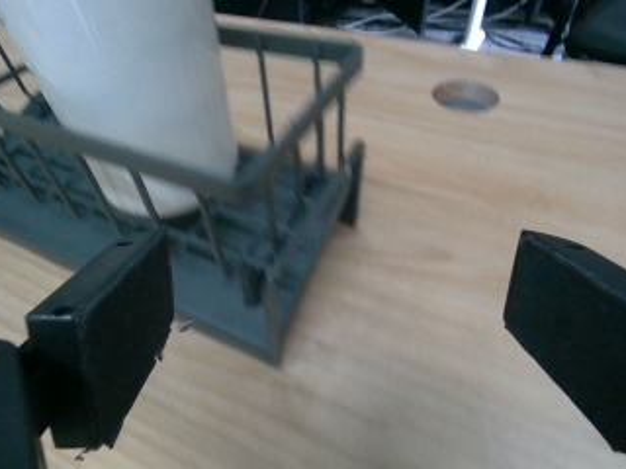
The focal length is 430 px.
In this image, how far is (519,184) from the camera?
26.1cm

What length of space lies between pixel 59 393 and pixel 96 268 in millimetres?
21

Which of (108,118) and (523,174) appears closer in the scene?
(108,118)

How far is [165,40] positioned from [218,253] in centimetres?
8.1

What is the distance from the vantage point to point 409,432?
0.17m

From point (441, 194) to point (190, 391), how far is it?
0.18m

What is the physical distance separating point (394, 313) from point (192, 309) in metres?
0.09

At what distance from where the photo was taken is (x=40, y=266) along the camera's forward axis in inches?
9.04

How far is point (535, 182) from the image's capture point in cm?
26.2

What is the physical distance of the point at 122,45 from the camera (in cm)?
12.9

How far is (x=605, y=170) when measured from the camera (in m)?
0.27

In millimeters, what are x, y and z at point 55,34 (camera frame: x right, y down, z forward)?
(-78, -61, 124)

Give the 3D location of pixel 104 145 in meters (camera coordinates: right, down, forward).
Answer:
(-0.064, -0.027, 0.128)

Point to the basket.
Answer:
(274, 294)

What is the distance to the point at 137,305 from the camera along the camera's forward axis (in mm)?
77

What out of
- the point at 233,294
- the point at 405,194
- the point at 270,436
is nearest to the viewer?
the point at 270,436

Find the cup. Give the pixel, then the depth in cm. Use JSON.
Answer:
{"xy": [126, 88], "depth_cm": 13.8}

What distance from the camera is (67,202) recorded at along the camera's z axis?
218 millimetres

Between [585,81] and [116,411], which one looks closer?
[116,411]
